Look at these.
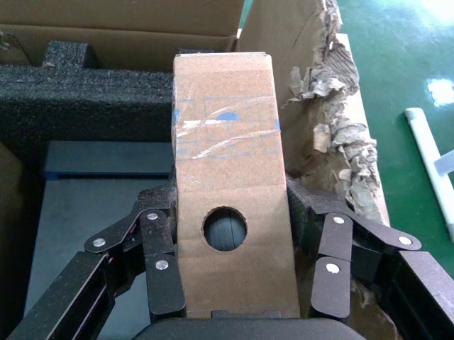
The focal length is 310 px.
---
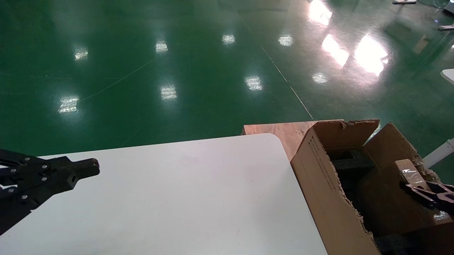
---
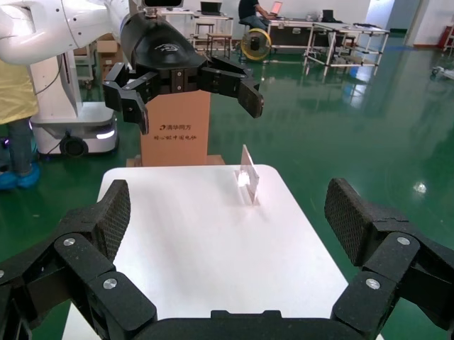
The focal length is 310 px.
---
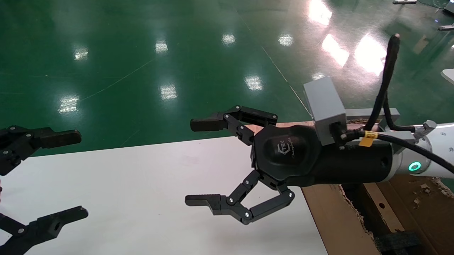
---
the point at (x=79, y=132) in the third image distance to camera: 2.32m.
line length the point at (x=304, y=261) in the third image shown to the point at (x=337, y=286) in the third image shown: 0.08m.
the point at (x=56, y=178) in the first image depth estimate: 0.34m.
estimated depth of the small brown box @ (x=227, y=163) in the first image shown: 0.14m.
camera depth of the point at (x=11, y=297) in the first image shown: 0.36m.
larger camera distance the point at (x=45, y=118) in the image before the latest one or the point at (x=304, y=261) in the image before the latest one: The point at (x=45, y=118) in the image before the latest one.
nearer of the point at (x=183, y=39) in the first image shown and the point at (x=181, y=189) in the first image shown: The point at (x=181, y=189) in the first image shown.
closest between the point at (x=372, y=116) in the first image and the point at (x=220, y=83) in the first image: The point at (x=220, y=83) in the first image.
